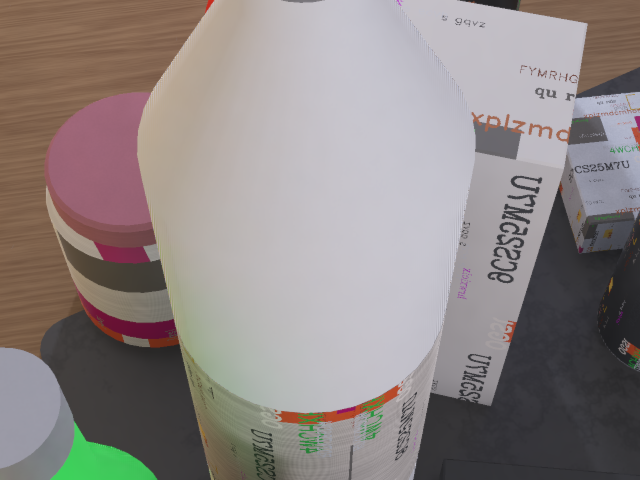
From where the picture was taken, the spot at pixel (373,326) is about 0.293 m away.
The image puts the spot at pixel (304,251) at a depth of 0.262 m.
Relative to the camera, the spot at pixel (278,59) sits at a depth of 0.239 m.
